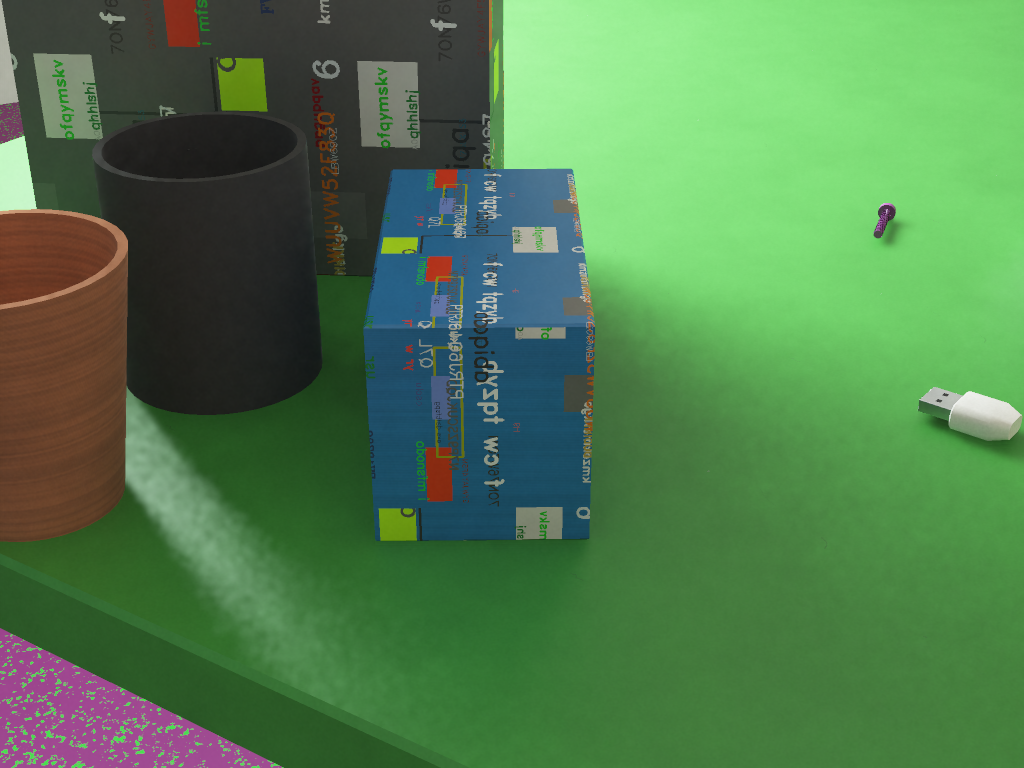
- Which is farther out, the USB stick at (972, 414) or the spot at (16, 401)?
A) the spot at (16, 401)
B) the USB stick at (972, 414)
- B
- Which is farther out, the mug at (214, 259) or the spot at (294, 69)?
A) the mug at (214, 259)
B) the spot at (294, 69)
- B
- Which is farther out, the bolt at (884, 216) or the box at (480, 358)?
A) the bolt
B) the box
- A
- Which is farther out, the spot at (562, 73) or the spot at (556, 395)?
A) the spot at (562, 73)
B) the spot at (556, 395)
- A
- Which is farther out, the spot at (545, 416) or the spot at (789, 156)?
A) the spot at (789, 156)
B) the spot at (545, 416)
- A
- How far is the mug at (214, 259) away from the bolt at (884, 216)?
A) 88 millimeters
B) 165 millimeters
C) 584 millimeters
D) 311 millimeters
- D
- How far off is the spot at (15, 124) from whoever took this picture?
A) 4982 millimeters
B) 2665 millimeters
C) 9314 millimeters
- B
